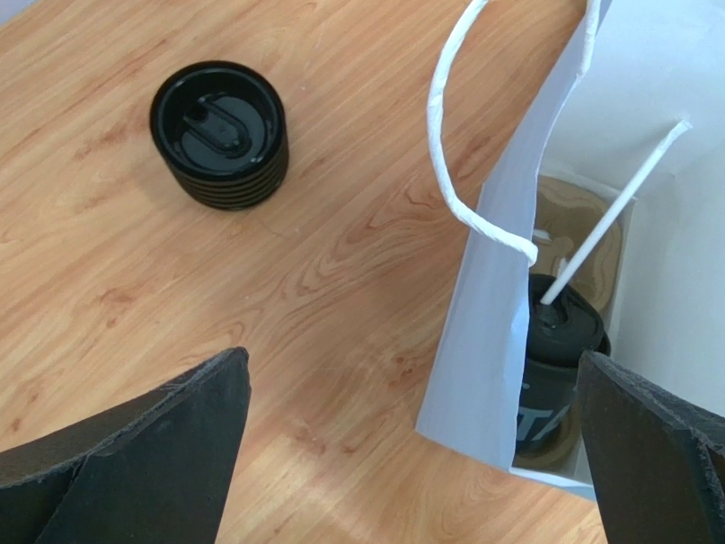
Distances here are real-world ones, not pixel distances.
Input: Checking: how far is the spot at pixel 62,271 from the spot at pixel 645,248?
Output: 17.1 inches
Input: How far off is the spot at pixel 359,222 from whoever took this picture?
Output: 18.8 inches
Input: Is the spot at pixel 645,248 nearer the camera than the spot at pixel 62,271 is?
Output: Yes
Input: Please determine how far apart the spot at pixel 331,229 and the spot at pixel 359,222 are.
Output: 0.9 inches
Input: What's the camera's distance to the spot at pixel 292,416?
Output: 17.5 inches
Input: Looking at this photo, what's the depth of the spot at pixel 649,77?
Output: 11.7 inches
